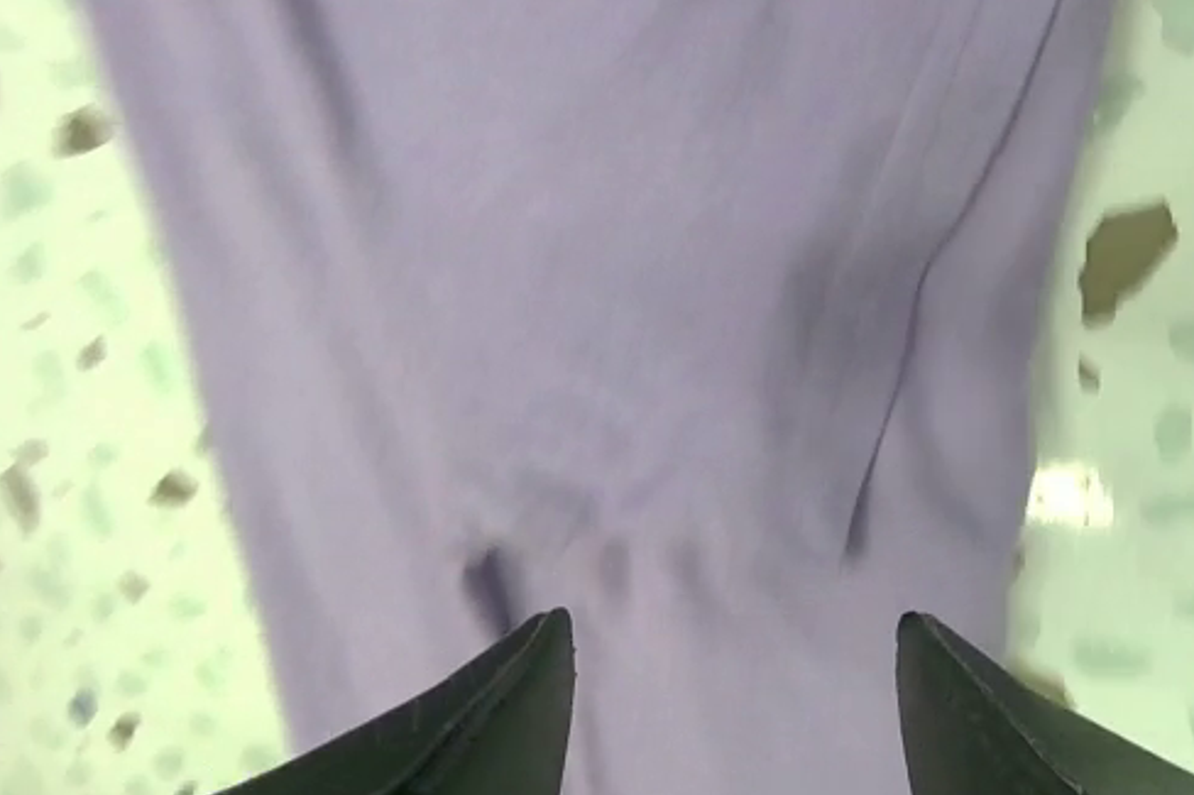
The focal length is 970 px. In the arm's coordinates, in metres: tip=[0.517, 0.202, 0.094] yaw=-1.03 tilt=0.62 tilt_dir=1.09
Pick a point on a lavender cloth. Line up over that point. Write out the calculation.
Lavender cloth: pixel (610, 240)
Where the gripper would land: (860, 474)
Error right in the image ≈ -0.060 m
Error up in the image ≈ 0.050 m
Image right, in the arm's axes = (cos(yaw), sin(yaw)) = (cos(-1.03), sin(-1.03)) = (0.515, -0.857)
Image up, in the arm's axes = (-sin(yaw), cos(yaw)) = (0.857, 0.515)
Move = error right × image right + error up × image up = -0.060 × (0.515, -0.857) + 0.050 × (0.857, 0.515) = (0.012, 0.077) m
Target = tip + move = (0.517, 0.202) + (0.012, 0.077) = (0.529, 0.279) m
Distance to move = √(0.012² + 0.077²) = 0.078 m
Lined up before the move (within 0.02 m)? 0.078 ≥ 0.02, so no
